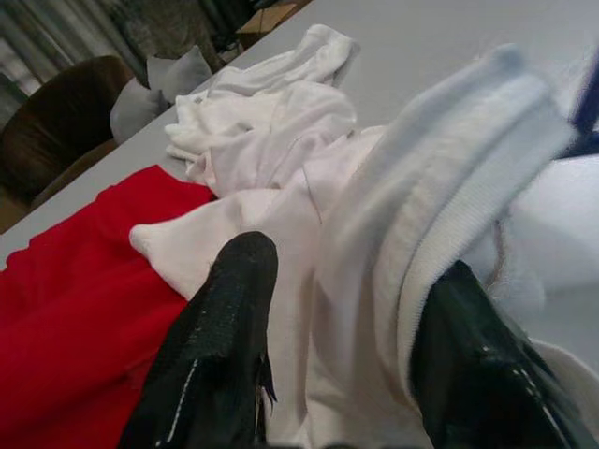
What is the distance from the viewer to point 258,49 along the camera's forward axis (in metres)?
0.566

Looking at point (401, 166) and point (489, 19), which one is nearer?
point (401, 166)

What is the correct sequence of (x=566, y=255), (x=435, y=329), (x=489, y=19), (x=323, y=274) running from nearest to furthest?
1. (x=435, y=329)
2. (x=323, y=274)
3. (x=566, y=255)
4. (x=489, y=19)

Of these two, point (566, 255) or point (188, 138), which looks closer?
point (566, 255)

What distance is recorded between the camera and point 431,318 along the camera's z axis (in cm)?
6.6

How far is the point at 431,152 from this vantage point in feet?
0.246

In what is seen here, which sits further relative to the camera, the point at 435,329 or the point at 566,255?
the point at 566,255

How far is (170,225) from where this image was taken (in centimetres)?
19.4

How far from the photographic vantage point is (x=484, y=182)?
7.0 centimetres

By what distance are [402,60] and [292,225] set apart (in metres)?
0.274

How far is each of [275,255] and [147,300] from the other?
0.363 feet

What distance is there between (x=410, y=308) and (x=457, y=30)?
35.6 cm

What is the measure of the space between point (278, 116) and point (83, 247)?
0.180 meters

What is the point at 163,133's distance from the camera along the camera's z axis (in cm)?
51.7

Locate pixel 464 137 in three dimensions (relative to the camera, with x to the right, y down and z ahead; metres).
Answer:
(0.031, -0.017, 0.072)

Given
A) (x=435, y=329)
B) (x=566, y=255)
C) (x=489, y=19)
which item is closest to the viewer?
(x=435, y=329)

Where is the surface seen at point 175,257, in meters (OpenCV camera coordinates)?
(-0.058, 0.015, 0.176)

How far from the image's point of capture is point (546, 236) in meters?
0.177

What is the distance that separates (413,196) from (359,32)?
0.429 m

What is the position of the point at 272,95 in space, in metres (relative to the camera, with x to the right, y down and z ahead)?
(-0.030, -0.136, 0.395)

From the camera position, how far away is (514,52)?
0.076 metres

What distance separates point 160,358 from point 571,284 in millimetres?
167

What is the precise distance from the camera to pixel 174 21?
110.0cm
